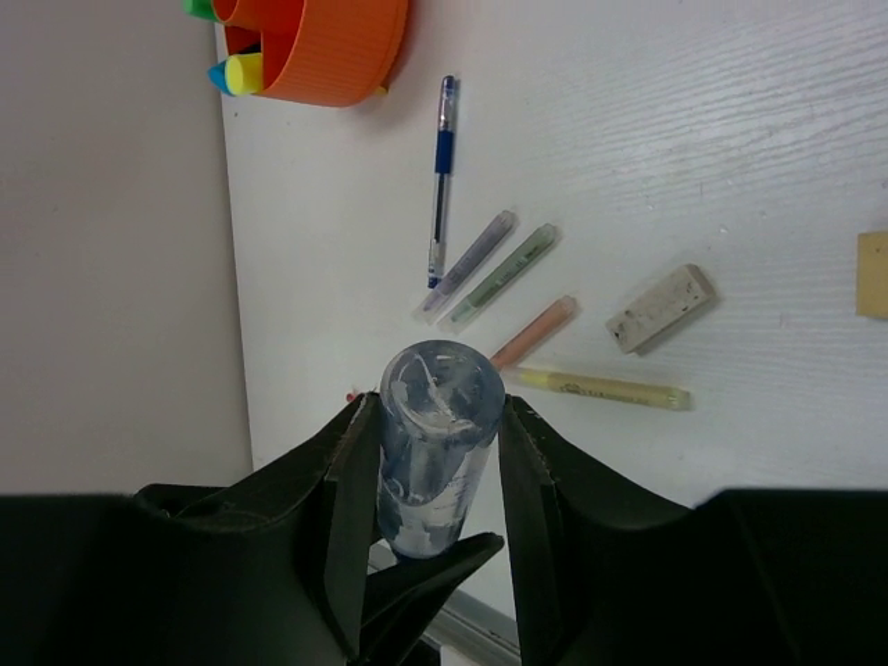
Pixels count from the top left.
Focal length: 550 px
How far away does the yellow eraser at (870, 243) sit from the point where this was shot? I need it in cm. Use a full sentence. Looking through the camera, the yellow eraser at (870, 243) is about 20.5 centimeters away.
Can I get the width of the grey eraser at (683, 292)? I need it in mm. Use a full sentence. A grasp on the grey eraser at (683, 292) requires a jaw opening of about 21 millimeters.
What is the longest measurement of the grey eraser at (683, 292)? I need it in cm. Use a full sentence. Lengthwise, the grey eraser at (683, 292) comes in at around 5.4 centimeters.
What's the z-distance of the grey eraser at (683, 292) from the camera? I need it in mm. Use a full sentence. Looking through the camera, the grey eraser at (683, 292) is about 261 millimeters away.
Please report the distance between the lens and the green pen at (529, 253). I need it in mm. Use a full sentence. From the viewpoint of this photo, the green pen at (529, 253) is 334 millimeters away.
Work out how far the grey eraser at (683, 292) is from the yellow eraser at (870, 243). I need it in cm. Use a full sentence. As the crow flies, the grey eraser at (683, 292) to the yellow eraser at (870, 243) is 7.5 centimeters.
